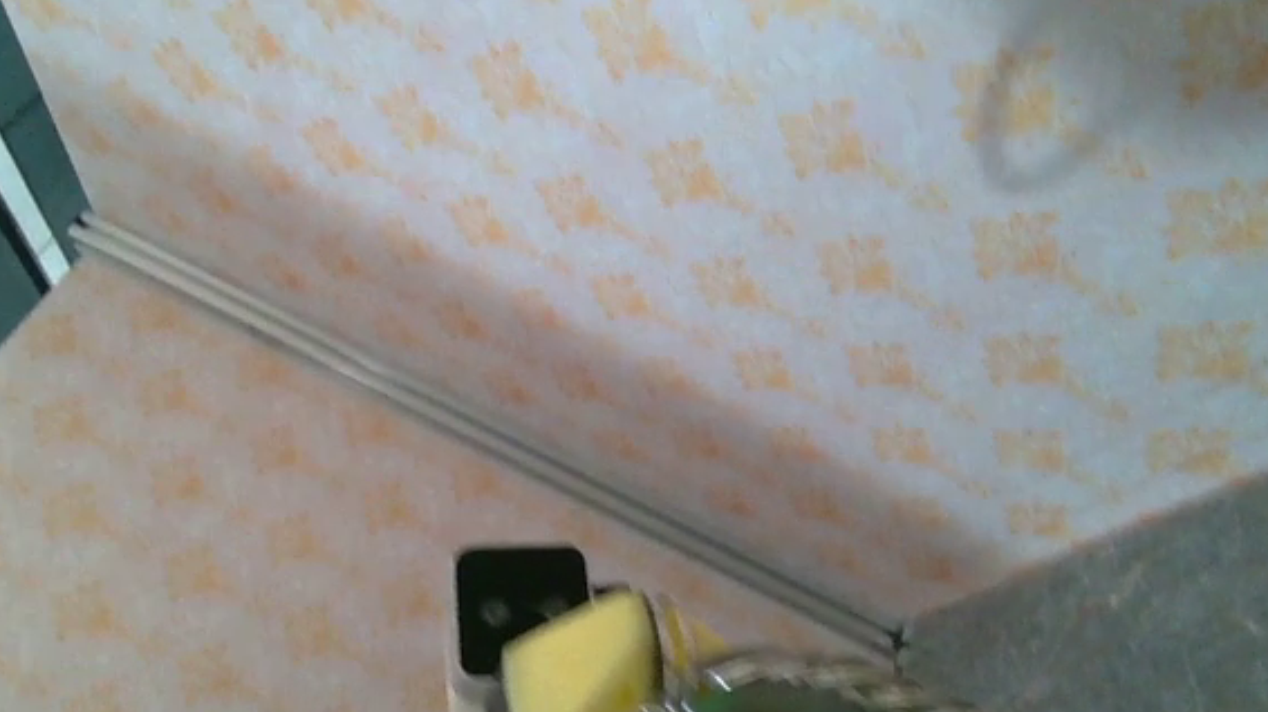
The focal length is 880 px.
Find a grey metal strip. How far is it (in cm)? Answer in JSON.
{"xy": [352, 363], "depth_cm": 90.4}
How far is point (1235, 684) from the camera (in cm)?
48.6
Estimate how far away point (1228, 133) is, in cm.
39.3
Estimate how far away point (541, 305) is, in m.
0.721
